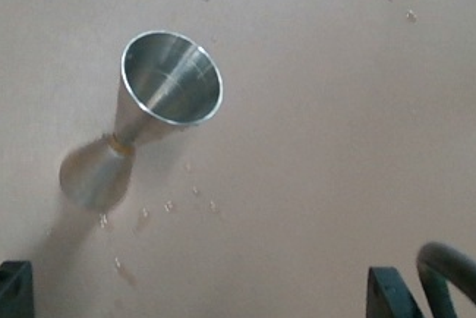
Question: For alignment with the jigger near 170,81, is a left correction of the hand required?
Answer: Yes.

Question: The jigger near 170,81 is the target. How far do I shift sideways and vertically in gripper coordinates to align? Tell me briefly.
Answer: You'd move 2.1cm left and 5.2cm up.

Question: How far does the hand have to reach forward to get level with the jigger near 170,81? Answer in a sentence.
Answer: In the gripper's forward direction, the gap from the tips to the jigger near 170,81 measures 11.1cm.

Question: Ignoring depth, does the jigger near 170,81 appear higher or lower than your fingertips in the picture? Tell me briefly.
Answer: In the picture, the jigger near 170,81 appears higher than the fingertips.

